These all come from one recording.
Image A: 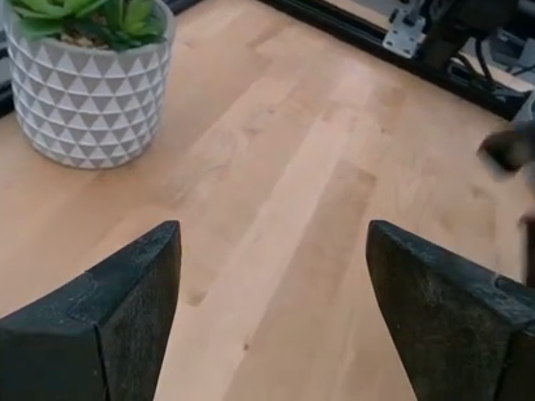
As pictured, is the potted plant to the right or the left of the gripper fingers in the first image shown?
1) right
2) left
2) left

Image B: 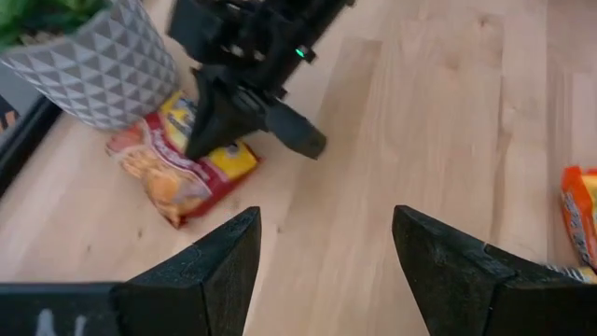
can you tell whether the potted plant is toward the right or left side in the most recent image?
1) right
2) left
2) left

